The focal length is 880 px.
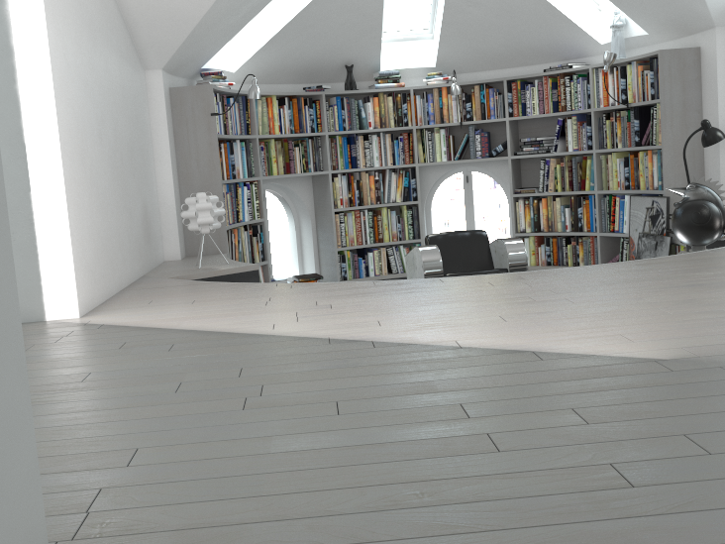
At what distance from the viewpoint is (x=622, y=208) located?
799 centimetres

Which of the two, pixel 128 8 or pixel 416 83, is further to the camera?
pixel 416 83

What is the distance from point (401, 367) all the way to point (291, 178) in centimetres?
621

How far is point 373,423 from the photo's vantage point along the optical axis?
7.18ft

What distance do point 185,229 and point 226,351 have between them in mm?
4071

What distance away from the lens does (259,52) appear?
7941 mm

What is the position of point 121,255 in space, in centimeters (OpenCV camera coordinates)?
(-147, -10, 532)

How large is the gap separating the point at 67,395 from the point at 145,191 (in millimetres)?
3741

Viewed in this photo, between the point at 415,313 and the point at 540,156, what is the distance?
5287 mm

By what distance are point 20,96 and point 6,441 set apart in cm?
317

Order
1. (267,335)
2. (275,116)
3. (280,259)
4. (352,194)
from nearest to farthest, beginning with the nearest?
1. (267,335)
2. (275,116)
3. (352,194)
4. (280,259)

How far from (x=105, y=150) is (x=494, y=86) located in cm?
497

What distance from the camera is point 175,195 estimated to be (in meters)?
6.87

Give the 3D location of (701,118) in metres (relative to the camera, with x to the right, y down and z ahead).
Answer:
(2.80, -1.27, 7.29)

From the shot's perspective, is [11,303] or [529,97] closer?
[11,303]

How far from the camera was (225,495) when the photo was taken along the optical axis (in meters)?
1.77

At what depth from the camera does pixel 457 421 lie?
2.15 metres

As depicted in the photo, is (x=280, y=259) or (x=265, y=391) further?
(x=280, y=259)

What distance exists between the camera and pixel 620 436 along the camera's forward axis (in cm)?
196

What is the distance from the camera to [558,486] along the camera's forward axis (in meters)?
1.70

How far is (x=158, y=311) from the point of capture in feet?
14.1

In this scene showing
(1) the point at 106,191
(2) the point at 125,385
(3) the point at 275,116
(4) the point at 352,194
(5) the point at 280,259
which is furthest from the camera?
(5) the point at 280,259

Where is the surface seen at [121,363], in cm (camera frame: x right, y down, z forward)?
(-87, 33, 314)
